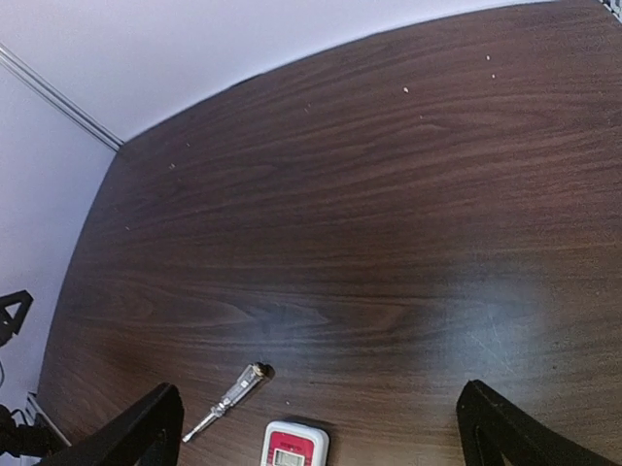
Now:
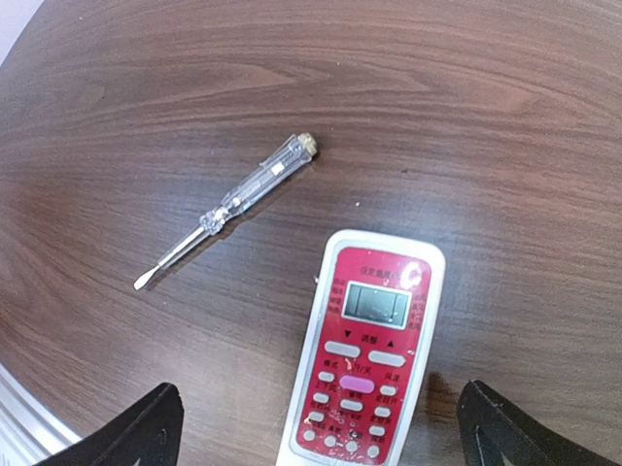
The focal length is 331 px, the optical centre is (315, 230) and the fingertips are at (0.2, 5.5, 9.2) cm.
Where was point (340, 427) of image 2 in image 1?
out of view
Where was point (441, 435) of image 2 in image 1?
out of view
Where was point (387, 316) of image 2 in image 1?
out of view
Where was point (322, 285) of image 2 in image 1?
[264, 450]
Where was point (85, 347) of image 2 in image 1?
out of view
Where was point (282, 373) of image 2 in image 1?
out of view
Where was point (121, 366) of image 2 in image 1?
out of view
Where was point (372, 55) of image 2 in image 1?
[297, 296]
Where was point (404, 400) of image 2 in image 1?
out of view
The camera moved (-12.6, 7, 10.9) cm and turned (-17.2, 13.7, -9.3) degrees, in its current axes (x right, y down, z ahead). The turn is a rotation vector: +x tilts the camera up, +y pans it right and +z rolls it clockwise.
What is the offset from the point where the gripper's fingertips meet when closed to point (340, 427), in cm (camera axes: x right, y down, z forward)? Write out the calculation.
Match in image 1: out of view, so can't triangulate
Estimated depth ≈ 12.6 cm
Right of the camera ≈ 1.1 cm
Down from the camera ≈ 8.6 cm
Offset = (right, down, depth) - fingertips = (1.1, 8.6, 12.6) - (0.2, 5.5, 9.2) = (0.9, 3.1, 3.4) cm
Between the fingers? no
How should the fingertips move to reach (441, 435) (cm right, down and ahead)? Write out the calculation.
Match in image 1: out of view, so can't triangulate
Estimated depth ≈ 12.9 cm
Right of the camera ≈ 6.0 cm
Down from the camera ≈ 9.8 cm
Offset = (right, down, depth) - fingertips = (6.0, 9.8, 12.9) - (0.2, 5.5, 9.2) = (5.8, 4.3, 3.7) cm
Between the fingers? no
